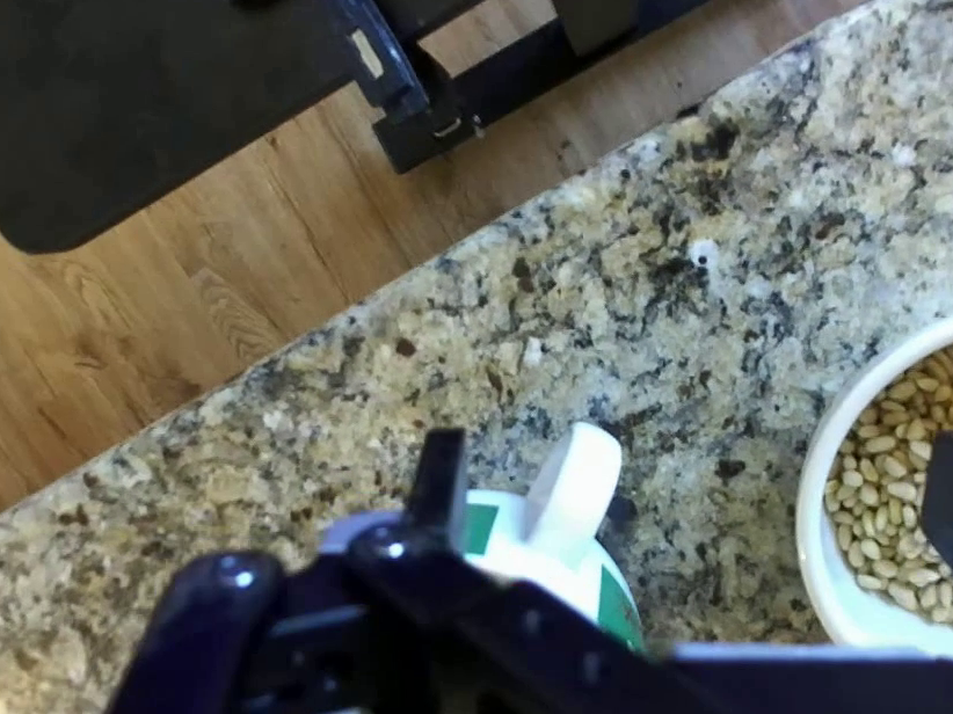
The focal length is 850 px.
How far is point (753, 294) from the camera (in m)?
0.307
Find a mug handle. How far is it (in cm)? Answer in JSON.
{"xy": [570, 493], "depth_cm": 25.1}
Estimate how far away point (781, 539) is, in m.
0.322
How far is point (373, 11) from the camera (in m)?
0.319
